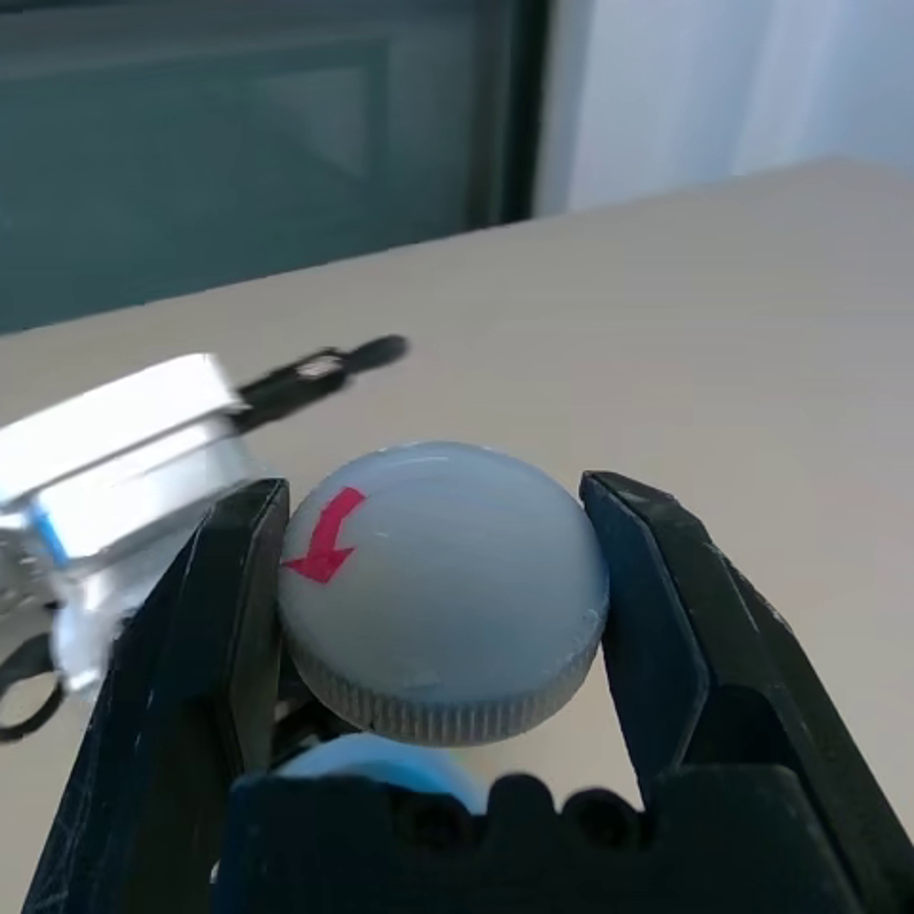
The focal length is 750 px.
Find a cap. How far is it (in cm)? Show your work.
Position in the image: (444, 587)
Edge pixels: (278, 595), (608, 595)
Size in the image = 608 - 278 = 330 px
True size ≈ 5.0 cm
Depth = focal length · true size / size in the image = 750 · 5.0 / 330 = 11.4 cm
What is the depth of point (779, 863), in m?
0.058
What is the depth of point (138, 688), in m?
0.081
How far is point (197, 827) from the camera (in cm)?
7.8
